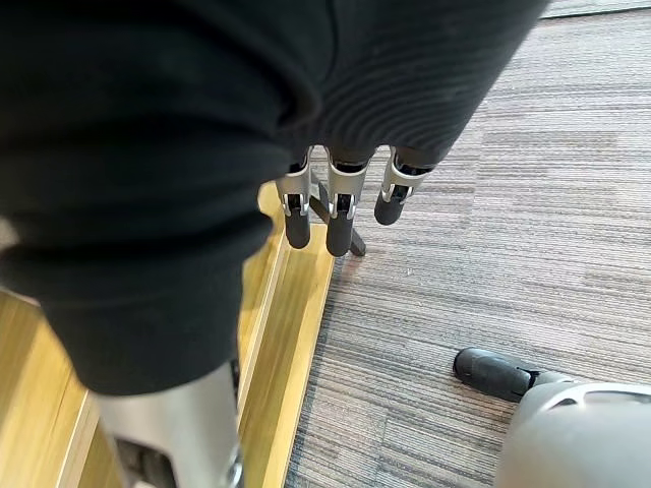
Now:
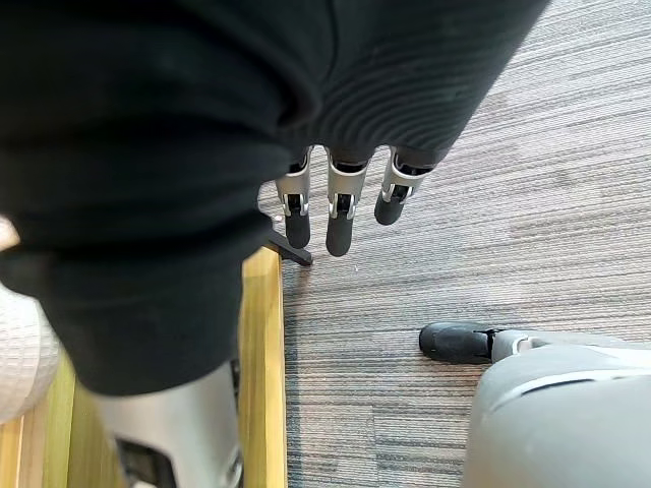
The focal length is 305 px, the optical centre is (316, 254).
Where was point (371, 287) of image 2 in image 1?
[419, 294]
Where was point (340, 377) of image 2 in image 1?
[363, 372]
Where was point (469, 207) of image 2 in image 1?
[546, 242]
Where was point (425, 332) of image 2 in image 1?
[463, 355]
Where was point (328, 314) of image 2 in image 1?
[367, 309]
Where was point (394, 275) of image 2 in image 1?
[445, 288]
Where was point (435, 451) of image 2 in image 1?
[440, 472]
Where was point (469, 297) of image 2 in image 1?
[520, 332]
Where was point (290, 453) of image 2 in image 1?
[297, 429]
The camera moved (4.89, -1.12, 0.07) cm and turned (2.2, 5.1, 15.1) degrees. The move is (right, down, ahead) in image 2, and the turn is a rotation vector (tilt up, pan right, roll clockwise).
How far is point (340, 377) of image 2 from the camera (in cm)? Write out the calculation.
Same point in image 1: (363, 372)
Lens distortion: small
With the camera's turn undone = (363, 372) rotated by (-2.2, -5.1, -15.1) degrees = (367, 371)
Disparity in x = 367 - 340 = 27 px
Pixels from centre = 367 - 316 = 51 px
Depth = (focal length * move right - pixels from centre * move ahead) / disparity = (305 * 4.89 - 51 * 0.07) / 27 = (1491.45 - 3.57) / 27 = 1487.88 / 27 = 55.1 cm
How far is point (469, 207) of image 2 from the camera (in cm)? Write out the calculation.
Same point in image 1: (546, 242)
Lens distortion: small
With the camera's turn undone = (546, 242) rotated by (-2.2, -5.1, -15.1) degrees = (497, 202)
Disparity in x = 497 - 469 = 28 px
Pixels from centre = 497 - 316 = 181 px
Depth = (focal length * move right - pixels from centre * move ahead) / disparity = (305 * 4.89 - 181 * 0.07) / 28 = (1491.45 - 12.67) / 28 = 1478.78 / 28 = 52.8 cm
